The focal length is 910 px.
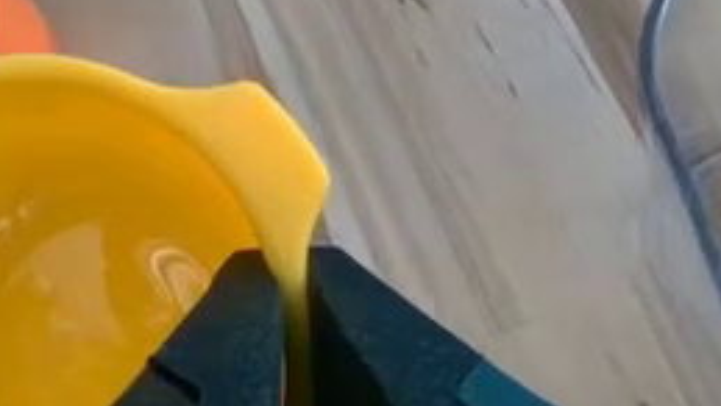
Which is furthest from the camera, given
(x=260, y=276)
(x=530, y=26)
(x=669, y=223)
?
(x=530, y=26)

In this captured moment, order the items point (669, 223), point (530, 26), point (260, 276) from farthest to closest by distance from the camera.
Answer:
point (530, 26) → point (669, 223) → point (260, 276)

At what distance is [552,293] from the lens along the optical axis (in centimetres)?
25.2

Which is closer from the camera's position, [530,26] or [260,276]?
[260,276]

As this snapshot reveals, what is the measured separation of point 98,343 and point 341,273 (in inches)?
1.96

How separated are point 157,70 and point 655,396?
0.17m

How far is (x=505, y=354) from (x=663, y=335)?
0.127 feet

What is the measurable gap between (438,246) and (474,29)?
0.07m

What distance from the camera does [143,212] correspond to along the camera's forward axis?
12.9 cm

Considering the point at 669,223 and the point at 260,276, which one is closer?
the point at 260,276

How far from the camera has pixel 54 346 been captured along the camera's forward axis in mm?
131

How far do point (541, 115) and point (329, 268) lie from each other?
17.5 cm

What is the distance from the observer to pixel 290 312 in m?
0.09

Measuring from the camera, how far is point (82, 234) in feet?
0.43

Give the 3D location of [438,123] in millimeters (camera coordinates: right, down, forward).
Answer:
(22, -23, 269)

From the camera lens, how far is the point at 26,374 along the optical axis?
13.0 centimetres

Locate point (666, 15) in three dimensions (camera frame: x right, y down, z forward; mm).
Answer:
(84, -53, 266)

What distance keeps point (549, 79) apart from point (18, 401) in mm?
183

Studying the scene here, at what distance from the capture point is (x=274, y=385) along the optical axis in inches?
2.86

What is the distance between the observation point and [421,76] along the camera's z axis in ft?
0.90

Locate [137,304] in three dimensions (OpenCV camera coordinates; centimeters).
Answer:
(-3.3, 1.5, 13.1)

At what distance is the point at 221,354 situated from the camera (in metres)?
0.08
